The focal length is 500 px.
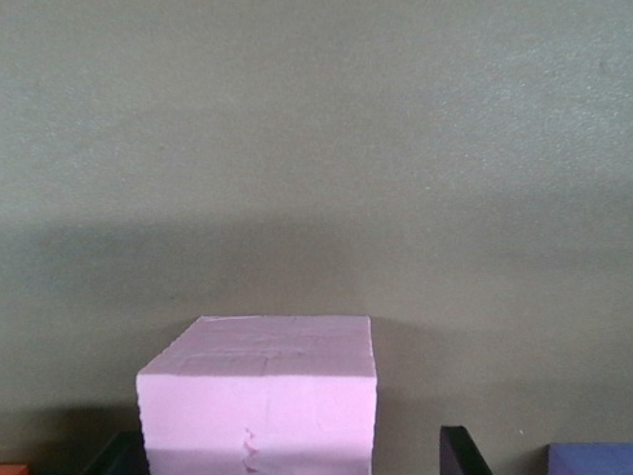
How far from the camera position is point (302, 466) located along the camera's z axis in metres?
0.13

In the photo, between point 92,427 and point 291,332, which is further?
point 92,427

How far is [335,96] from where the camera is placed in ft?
0.57

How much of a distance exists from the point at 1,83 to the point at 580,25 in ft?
0.67

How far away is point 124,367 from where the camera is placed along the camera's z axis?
0.627 feet

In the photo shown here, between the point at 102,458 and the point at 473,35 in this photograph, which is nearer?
the point at 102,458

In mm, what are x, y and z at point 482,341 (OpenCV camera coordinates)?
(61, 38, 182)

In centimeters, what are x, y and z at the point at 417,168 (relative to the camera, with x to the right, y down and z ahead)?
(3.6, -2.4, 17.6)

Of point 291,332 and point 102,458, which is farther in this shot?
point 291,332

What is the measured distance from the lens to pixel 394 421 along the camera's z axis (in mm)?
187

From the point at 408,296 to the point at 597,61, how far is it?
0.338 feet

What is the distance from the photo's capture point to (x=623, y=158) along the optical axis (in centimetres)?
17.2

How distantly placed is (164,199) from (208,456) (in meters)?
0.09

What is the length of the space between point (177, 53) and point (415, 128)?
87mm

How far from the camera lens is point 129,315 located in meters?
0.19

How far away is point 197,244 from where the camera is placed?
0.18 m

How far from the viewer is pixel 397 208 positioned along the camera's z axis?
7.00 inches

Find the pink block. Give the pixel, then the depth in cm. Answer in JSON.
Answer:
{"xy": [259, 440], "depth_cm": 13.0}
